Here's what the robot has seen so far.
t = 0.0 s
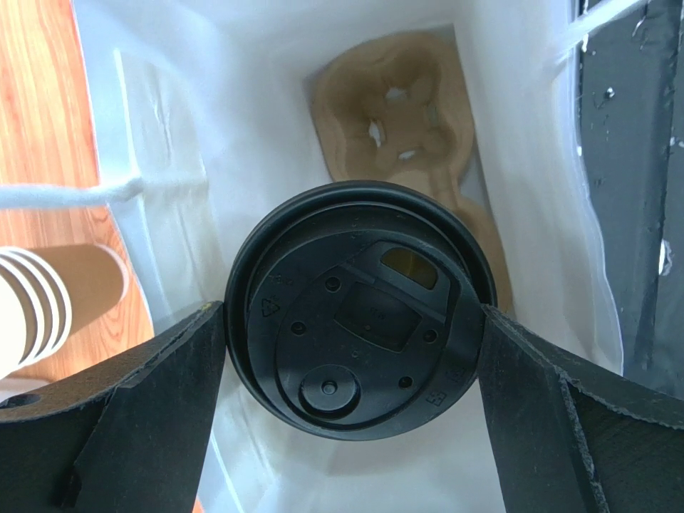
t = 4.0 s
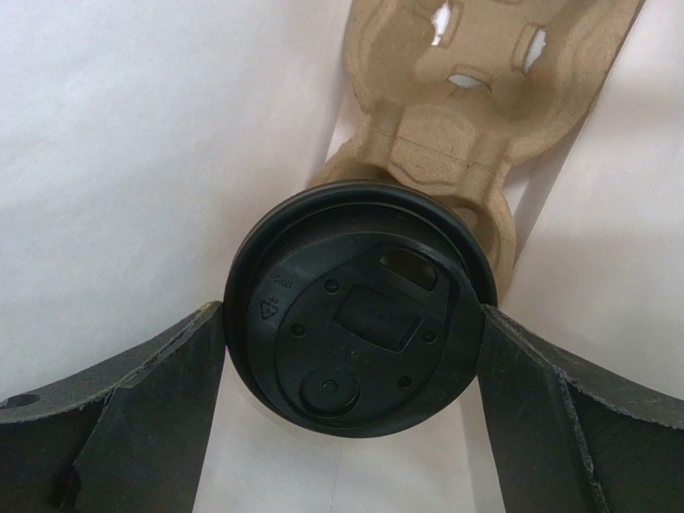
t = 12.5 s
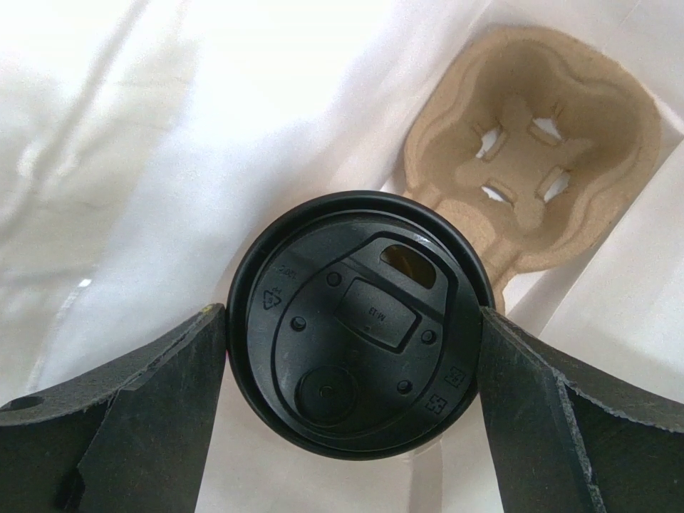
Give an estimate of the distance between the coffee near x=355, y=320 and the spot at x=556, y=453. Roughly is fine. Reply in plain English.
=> A string stretched from the coffee near x=355, y=320 to the spot at x=556, y=453 would measure 0.07 m.
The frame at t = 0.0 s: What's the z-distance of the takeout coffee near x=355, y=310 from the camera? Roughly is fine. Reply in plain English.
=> The camera sees the takeout coffee near x=355, y=310 at a depth of 0.14 m.
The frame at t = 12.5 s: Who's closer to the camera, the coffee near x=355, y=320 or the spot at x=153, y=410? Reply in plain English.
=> Of the coffee near x=355, y=320 and the spot at x=153, y=410, the camera is closer to the spot at x=153, y=410.
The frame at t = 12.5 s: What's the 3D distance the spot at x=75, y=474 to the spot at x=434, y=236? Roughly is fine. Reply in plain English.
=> The 3D distance between the spot at x=75, y=474 and the spot at x=434, y=236 comes to 0.11 m.
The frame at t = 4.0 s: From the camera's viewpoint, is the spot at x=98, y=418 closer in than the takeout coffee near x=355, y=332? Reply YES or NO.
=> YES
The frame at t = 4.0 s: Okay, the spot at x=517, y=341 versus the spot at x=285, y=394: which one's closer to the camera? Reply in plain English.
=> Weighing the spot at x=517, y=341 against the spot at x=285, y=394 for camera distance, the nearer is the spot at x=517, y=341.
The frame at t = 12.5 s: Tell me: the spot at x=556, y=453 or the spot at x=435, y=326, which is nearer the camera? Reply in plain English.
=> Between the spot at x=556, y=453 and the spot at x=435, y=326, the lens is nearest to the spot at x=556, y=453.
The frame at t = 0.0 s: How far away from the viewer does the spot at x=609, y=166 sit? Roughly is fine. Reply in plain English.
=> The spot at x=609, y=166 appears at a camera distance of 0.34 m.
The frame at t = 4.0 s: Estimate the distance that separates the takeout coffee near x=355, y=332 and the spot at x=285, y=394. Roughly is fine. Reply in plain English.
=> The distance of the takeout coffee near x=355, y=332 from the spot at x=285, y=394 is about 0.03 m.
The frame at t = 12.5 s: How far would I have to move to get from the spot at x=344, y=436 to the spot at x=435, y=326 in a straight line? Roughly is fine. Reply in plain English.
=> The 3D distance between the spot at x=344, y=436 and the spot at x=435, y=326 comes to 0.04 m.
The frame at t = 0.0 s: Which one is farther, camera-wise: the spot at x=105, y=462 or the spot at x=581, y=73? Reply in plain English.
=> Comparing how far the spot at x=105, y=462 and the spot at x=581, y=73 are from the camera, the farther is the spot at x=581, y=73.
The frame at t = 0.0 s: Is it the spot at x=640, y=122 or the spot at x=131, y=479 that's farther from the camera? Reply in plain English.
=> Given the spot at x=640, y=122 and the spot at x=131, y=479, the farther one from the lens is the spot at x=640, y=122.
